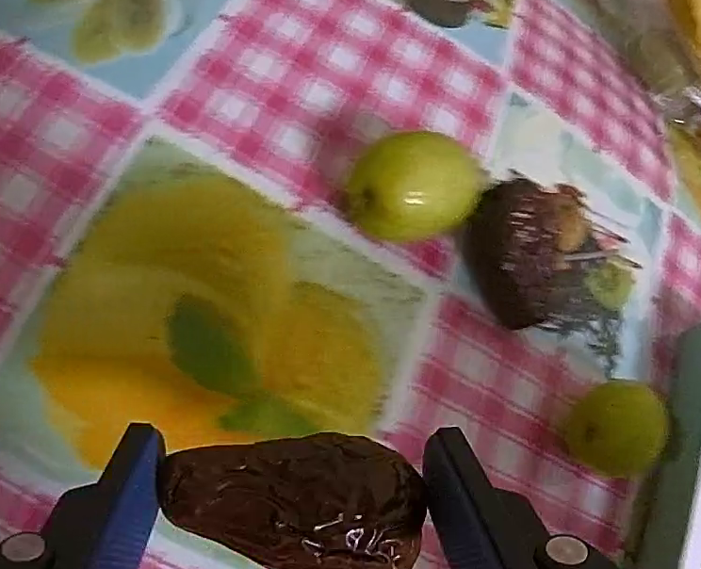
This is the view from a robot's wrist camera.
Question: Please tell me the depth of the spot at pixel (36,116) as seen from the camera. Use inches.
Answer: Depth: 6.8 in.

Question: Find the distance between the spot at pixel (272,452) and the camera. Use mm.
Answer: About 110 mm.

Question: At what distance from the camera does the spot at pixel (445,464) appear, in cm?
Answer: 10.4 cm.

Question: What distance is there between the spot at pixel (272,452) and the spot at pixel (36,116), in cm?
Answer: 14.4 cm

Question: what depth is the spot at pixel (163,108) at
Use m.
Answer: I'd estimate 0.193 m.

